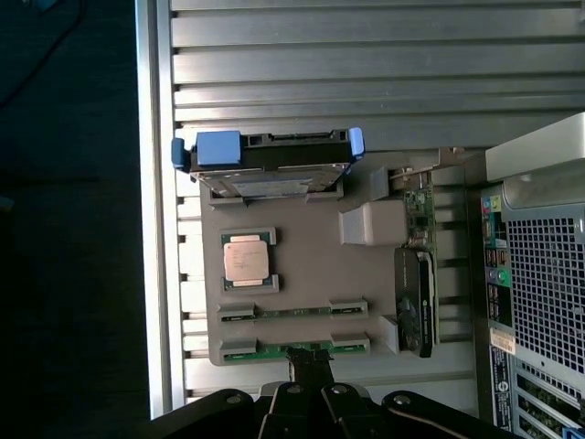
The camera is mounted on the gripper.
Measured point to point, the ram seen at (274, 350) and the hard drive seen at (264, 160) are 8.2 inches apart.
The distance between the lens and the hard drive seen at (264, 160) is 8.8 inches.
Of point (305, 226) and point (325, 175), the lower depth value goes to point (325, 175).
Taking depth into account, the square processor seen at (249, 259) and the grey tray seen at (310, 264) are 2.4 inches apart.
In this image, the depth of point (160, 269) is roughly 14.8 inches.
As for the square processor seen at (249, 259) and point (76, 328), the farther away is point (76, 328).
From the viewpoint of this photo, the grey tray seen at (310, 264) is 14.5 inches away.
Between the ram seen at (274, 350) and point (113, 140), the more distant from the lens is point (113, 140).
